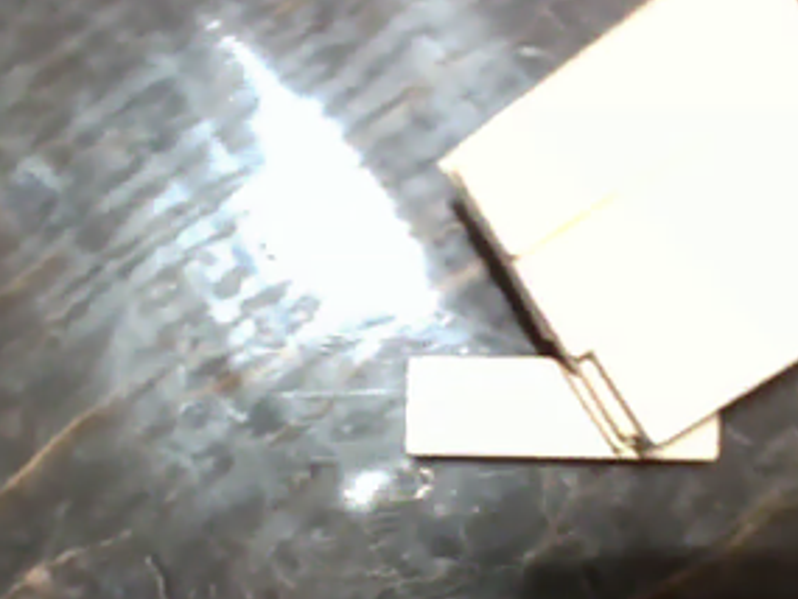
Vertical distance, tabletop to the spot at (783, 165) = 7.2 cm.
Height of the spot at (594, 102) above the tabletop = 7.1 cm.
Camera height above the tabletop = 34.4 cm.
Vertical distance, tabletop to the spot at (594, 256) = 7.2 cm.
